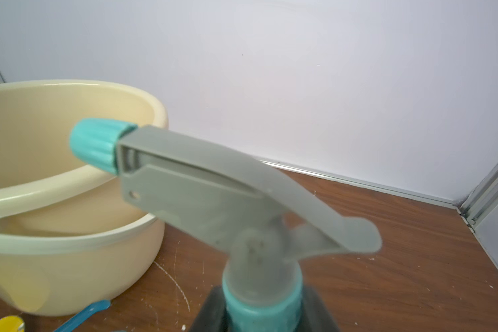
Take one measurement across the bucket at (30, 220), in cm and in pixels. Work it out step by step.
Real size ≈ 24.5 cm
Edges: (44, 81), (44, 314)
Size in the image = 314 - 81 = 233 px
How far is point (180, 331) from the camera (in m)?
0.252
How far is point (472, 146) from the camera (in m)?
0.431
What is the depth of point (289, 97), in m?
0.459
